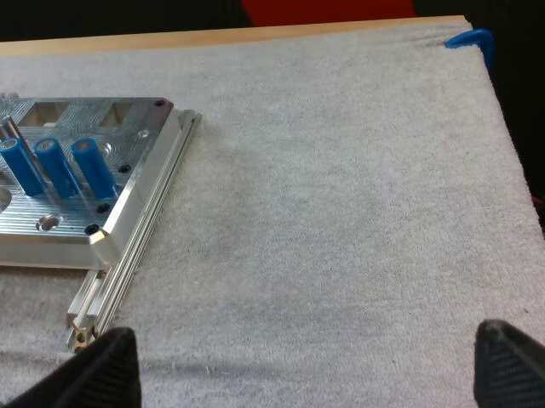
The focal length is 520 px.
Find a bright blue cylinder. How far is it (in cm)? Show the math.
Location: (14, 152)
Opposite edges: (7, 139), (38, 194)
Size in the image = √((38 − 7)² + (194 − 139)²) = 63 px
True size ≈ 4.8 cm
Distance from the camera = focal length × true size ÷ size in the image = 520 × 4.8 ÷ 63 = 39.6 cm
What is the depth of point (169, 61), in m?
0.659
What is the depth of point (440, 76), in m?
0.569
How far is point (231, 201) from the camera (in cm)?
46.6
